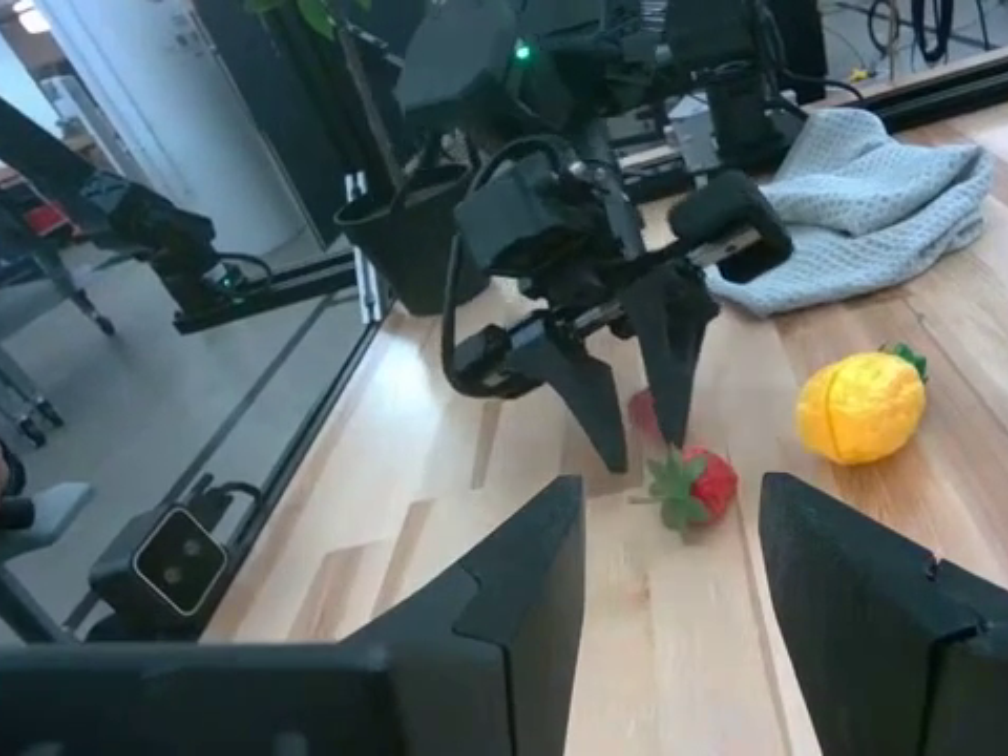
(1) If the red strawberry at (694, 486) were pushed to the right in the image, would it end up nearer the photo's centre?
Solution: no
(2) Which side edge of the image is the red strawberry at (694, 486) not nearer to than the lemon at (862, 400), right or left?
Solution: right
